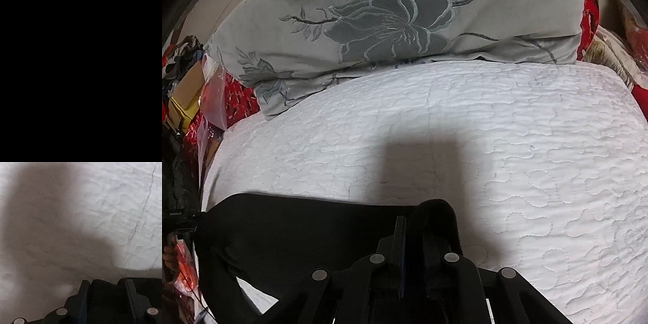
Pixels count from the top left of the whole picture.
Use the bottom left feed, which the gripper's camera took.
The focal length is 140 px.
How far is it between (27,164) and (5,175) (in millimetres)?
30

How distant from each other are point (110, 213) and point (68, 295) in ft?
0.317

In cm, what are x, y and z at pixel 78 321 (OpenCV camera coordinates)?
(-0.3, 4.5, 7.5)

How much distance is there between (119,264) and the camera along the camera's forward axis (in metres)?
0.145

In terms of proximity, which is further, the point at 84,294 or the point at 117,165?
the point at 117,165

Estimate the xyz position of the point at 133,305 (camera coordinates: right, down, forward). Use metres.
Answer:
(0.033, 0.040, 0.082)

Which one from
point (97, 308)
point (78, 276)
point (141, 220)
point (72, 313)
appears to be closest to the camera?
point (72, 313)

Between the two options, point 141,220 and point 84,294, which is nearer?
point 84,294

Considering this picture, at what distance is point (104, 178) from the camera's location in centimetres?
16.5

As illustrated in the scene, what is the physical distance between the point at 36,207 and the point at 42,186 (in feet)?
0.087

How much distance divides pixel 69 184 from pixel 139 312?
0.478 ft

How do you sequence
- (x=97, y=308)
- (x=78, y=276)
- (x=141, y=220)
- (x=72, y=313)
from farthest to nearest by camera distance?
(x=141, y=220)
(x=78, y=276)
(x=97, y=308)
(x=72, y=313)

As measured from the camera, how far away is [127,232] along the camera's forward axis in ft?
0.503

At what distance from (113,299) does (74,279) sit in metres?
0.042

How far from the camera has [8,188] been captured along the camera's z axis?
0.150 metres

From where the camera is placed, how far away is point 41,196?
0.498 feet

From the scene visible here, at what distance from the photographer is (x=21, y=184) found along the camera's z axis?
0.153 metres

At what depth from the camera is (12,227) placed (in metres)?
0.142

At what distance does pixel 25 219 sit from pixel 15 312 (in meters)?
0.096

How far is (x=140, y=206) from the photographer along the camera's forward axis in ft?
0.535

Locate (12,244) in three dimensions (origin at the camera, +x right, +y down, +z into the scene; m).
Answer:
(-0.072, 0.001, 0.139)

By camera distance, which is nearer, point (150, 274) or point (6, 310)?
point (6, 310)

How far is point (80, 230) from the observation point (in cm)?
14.8
